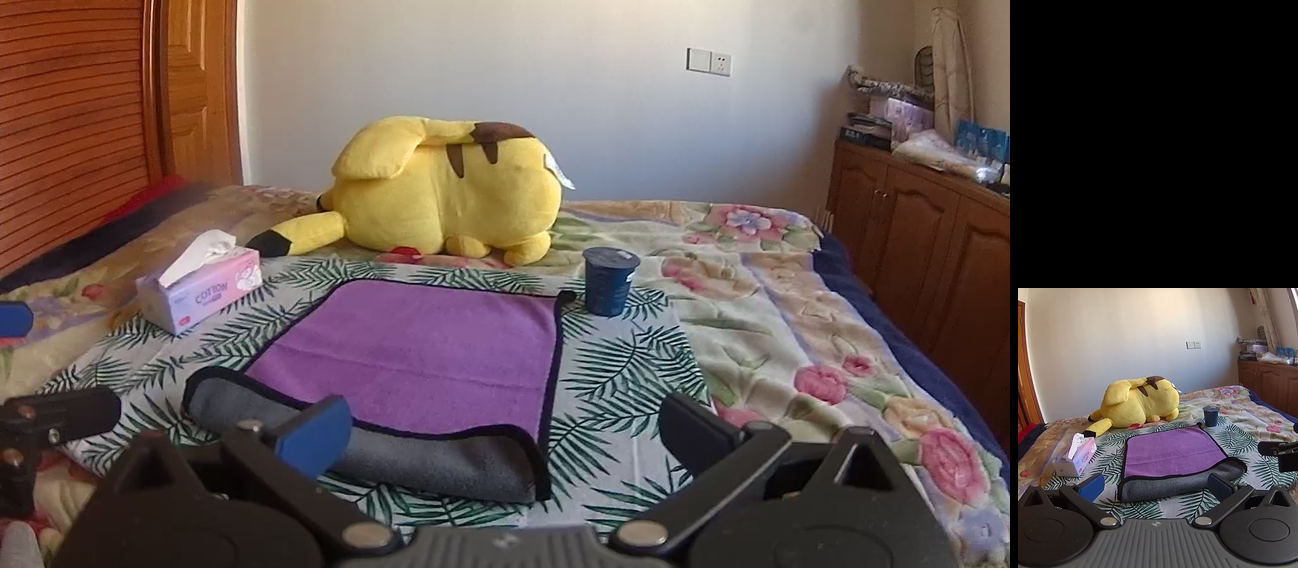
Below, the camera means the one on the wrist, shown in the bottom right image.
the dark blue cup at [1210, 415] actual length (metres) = 0.081
